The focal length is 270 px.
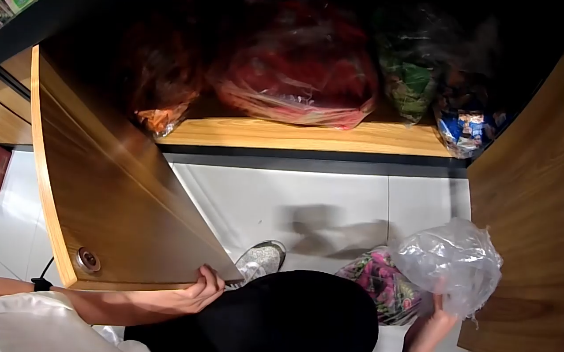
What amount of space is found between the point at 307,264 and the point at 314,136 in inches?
11.54

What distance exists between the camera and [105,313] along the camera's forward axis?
24.5 cm

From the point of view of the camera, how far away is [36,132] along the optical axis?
163mm

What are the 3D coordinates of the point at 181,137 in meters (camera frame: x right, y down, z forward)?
(-0.254, -0.096, 0.653)

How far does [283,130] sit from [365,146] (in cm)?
19.5

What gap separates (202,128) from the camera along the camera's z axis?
66.1 cm

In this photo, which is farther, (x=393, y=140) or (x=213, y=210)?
(x=213, y=210)

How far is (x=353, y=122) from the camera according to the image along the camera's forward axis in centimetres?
58.4

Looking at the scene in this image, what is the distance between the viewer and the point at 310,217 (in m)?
0.676

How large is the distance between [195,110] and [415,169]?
59.1 cm

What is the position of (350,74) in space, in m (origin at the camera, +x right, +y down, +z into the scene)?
(0.145, -0.197, 0.509)

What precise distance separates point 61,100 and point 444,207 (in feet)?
2.694

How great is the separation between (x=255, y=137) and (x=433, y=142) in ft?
1.425

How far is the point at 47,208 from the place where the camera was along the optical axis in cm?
13.3

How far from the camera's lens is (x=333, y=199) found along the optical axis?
0.689 meters

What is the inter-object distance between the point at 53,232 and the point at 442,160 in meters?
0.691

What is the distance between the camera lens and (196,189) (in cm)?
74.6

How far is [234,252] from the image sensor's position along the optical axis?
659 millimetres

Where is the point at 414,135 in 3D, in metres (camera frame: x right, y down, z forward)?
(0.319, -0.086, 0.588)
